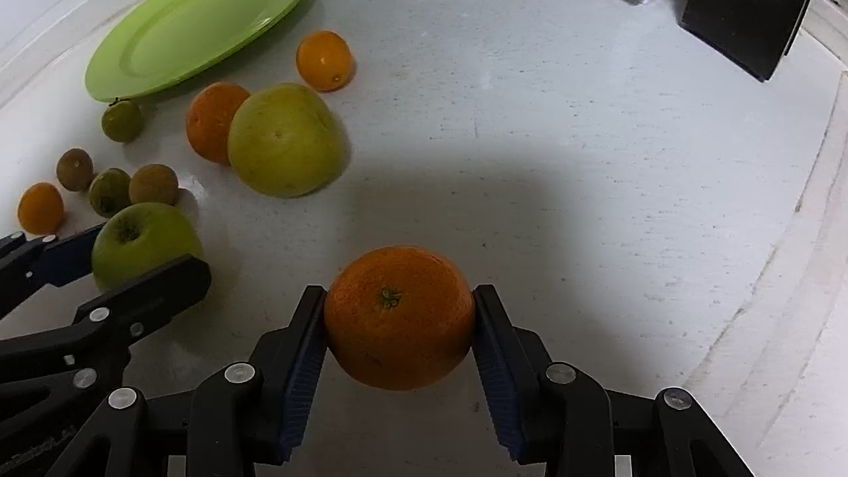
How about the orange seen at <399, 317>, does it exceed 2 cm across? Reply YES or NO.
YES
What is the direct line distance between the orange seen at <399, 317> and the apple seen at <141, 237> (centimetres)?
10.5 cm
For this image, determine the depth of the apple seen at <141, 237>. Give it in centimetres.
13.3 cm
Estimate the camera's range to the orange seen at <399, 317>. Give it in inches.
3.8 in
